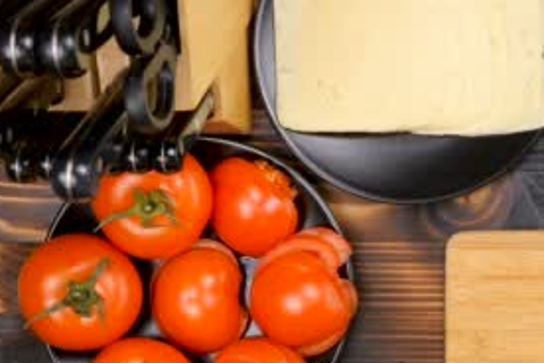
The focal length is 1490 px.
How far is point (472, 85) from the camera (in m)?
0.859
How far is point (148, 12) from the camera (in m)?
0.706
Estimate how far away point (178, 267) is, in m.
0.861
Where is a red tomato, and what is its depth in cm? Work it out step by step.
Pixel: (79, 292)
Edges: (16, 281), (140, 304)
Apparent size = √((140 − 16)² + (304 − 281)²) = 126 px
Actual size ≈ 7.2 cm
Depth = focal length × actual size ÷ apparent size = 1490 × 7.2 ÷ 126 = 85.1 cm
